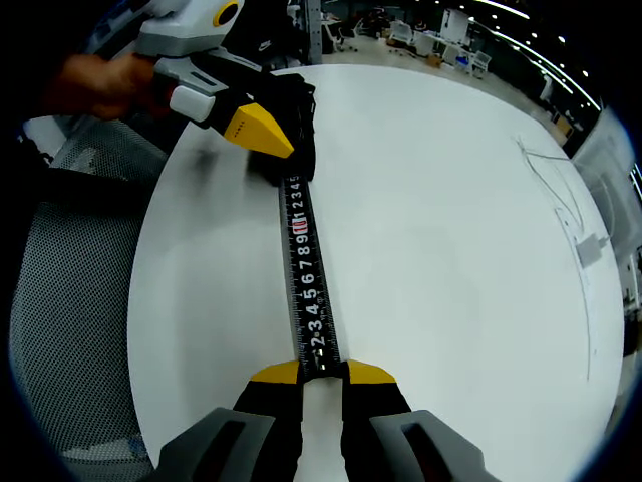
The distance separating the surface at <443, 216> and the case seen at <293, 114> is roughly 15.7 centimetres.
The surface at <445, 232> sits 16.2 centimetres from the camera.
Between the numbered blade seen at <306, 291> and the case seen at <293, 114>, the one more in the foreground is the numbered blade.
